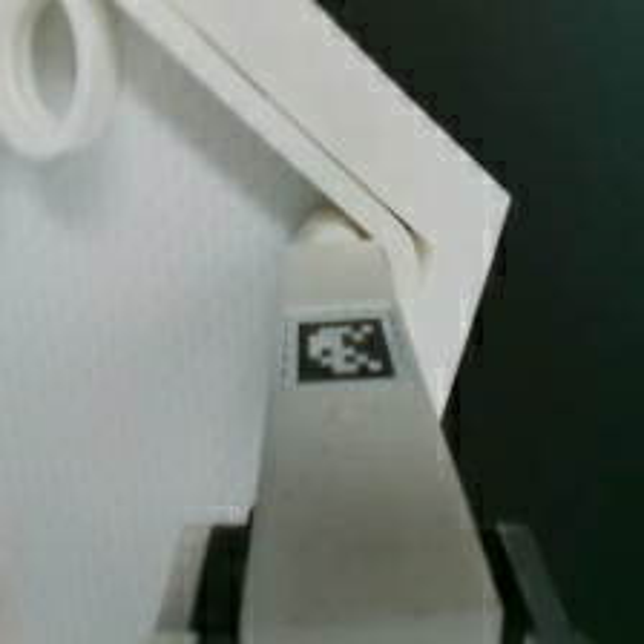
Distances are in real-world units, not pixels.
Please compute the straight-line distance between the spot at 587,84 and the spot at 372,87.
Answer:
Around 9.7 cm.
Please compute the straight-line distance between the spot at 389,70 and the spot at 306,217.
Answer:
Around 4.5 cm.
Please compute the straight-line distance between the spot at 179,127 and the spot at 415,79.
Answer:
Around 9.0 cm.
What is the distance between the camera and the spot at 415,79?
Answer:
17.6 cm from the camera.
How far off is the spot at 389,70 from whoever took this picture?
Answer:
The depth is 17.5 cm.
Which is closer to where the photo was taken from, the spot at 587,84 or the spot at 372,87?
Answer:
It looks like the spot at 372,87 is nearer.
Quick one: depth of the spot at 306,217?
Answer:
Looks like 17.7 cm.
